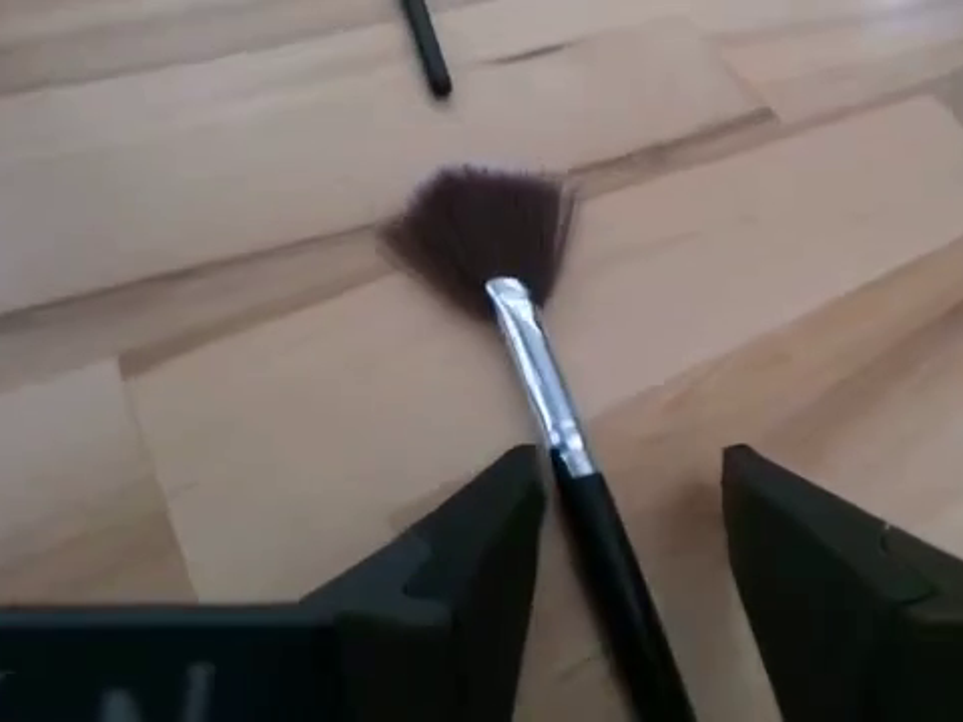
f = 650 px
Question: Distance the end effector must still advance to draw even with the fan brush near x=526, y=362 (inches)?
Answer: approximately 0.4 inches

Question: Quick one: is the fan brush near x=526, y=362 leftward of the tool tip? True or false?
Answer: true

